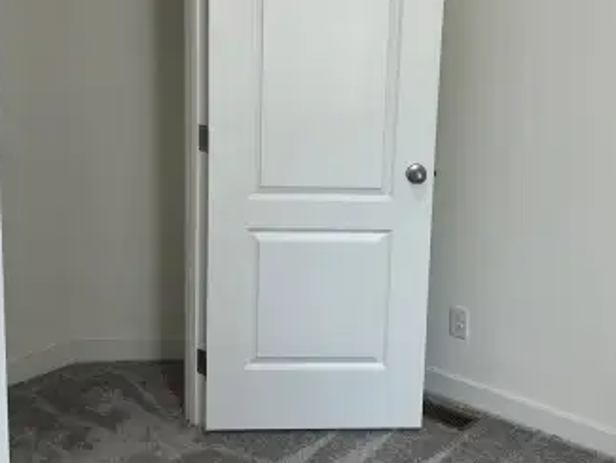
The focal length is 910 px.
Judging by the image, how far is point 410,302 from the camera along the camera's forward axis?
305 centimetres

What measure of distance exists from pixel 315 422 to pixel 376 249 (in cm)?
62

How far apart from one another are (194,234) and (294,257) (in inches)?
13.2

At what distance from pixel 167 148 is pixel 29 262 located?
0.67 m

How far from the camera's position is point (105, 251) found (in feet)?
11.8

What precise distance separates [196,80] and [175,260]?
1.04 m

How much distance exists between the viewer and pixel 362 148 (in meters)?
2.89

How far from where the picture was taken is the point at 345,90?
283cm

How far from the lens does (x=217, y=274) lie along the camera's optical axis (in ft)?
9.72

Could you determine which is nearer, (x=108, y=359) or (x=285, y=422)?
(x=285, y=422)

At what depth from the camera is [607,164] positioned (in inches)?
111

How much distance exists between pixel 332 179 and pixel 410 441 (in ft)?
2.98

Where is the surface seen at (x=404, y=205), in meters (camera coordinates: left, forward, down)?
(-0.31, 2.95, -0.08)

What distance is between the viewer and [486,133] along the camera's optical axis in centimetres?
308

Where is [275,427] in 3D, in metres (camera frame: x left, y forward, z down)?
(0.11, 3.10, 0.65)

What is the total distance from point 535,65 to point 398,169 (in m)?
0.56

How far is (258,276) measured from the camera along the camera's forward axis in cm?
298

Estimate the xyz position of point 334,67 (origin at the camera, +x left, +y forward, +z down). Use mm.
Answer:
(-83, 2802, -510)

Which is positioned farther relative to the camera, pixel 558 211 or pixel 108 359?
pixel 108 359

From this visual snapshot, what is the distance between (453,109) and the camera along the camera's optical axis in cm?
312

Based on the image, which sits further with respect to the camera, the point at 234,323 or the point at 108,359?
the point at 108,359
